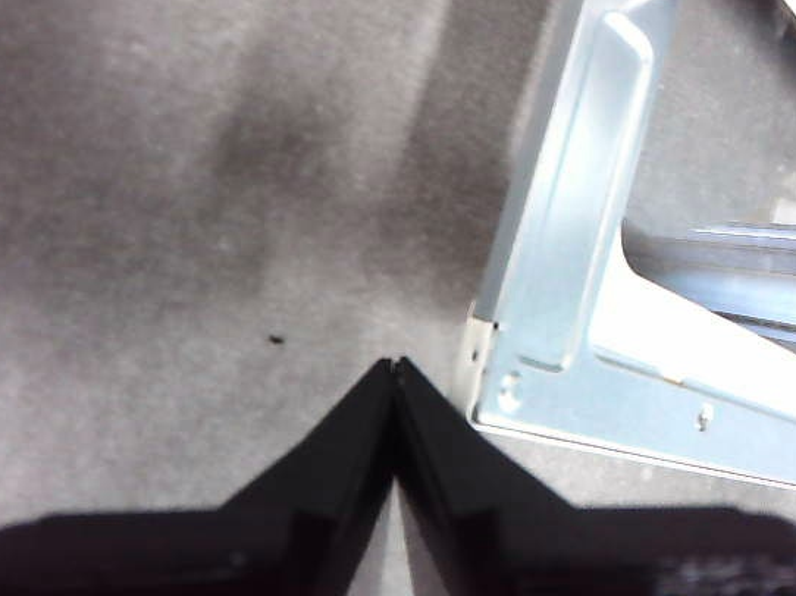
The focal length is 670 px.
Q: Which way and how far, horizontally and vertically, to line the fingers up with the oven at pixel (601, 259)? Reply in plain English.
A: The lateral and vertical move bringing the gripper in line with the oven at pixel (601, 259) is 4.3 centimetres right and 1.9 centimetres up.
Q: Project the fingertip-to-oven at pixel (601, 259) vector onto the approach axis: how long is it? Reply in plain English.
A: Along where the gripper points, the separation between its tips and the oven at pixel (601, 259) is 2.6 centimetres.
